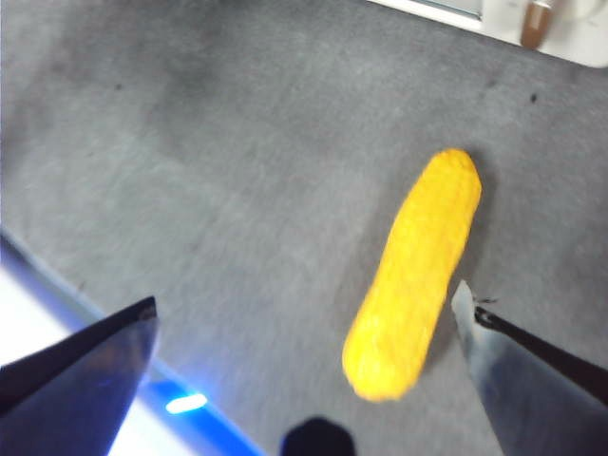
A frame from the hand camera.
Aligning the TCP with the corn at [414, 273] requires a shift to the right.
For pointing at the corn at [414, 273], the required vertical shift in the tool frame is down.
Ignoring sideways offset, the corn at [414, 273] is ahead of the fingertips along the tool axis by 0.08 m.
